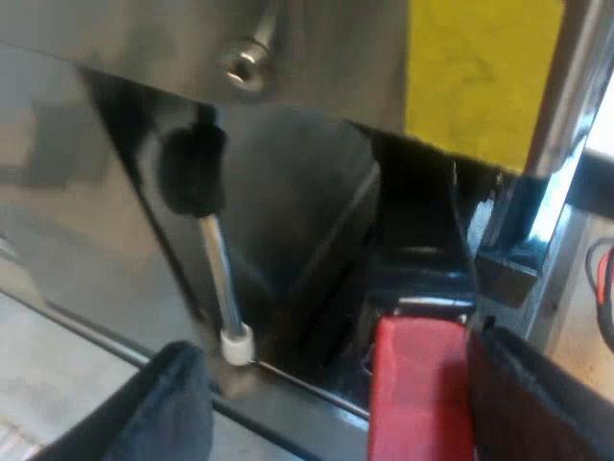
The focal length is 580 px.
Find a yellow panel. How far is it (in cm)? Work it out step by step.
Pixel: (481, 68)
Endpoints: (407, 79), (544, 85)
Size in pixels = sqrt((544 - 407)^2 + (85 - 79)^2) = 137 px
Real size ≈ 2.5 cm
Distance from the camera = focal length * real size / size in pixels = 580 * 2.5 / 137 = 10.6 cm
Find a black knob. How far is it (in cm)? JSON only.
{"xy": [193, 167], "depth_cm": 18.1}
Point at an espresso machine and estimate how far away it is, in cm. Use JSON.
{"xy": [318, 59], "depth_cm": 12.1}
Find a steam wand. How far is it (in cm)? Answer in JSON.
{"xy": [218, 279], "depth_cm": 23.0}
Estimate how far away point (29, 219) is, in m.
0.265
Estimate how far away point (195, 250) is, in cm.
21.8
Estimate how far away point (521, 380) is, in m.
0.093
